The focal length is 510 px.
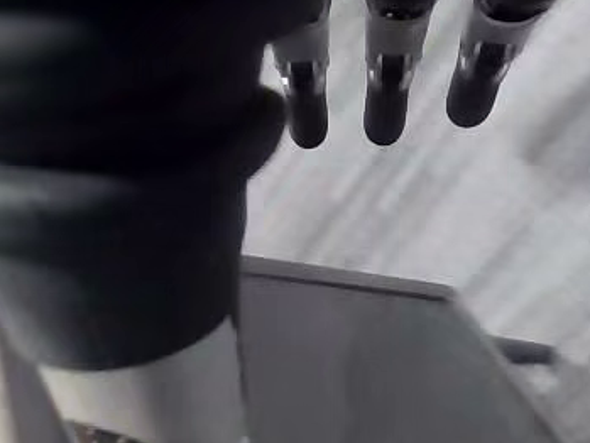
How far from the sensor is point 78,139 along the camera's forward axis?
4.7 centimetres

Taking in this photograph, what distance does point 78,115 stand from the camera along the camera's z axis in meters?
0.046

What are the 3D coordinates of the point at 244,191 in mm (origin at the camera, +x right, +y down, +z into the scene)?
(-6, -3, 63)

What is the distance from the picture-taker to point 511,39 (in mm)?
139

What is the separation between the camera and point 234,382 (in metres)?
0.074

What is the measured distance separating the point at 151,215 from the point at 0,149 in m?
0.015

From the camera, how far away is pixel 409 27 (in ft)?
0.444

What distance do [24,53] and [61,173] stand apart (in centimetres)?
1.1

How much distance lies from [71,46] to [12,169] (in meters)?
0.015

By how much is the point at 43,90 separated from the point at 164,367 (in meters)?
0.034

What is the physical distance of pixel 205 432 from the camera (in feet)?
0.232

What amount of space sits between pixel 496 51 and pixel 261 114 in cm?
11.2

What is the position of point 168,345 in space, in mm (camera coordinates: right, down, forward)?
(-15, 15, 60)

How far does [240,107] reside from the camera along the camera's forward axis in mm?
55

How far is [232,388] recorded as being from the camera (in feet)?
0.241

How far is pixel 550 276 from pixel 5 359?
73.1cm

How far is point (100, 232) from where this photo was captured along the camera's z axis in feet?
0.167

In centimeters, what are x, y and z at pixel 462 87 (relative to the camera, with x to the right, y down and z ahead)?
(5.5, -4.4, 17.1)
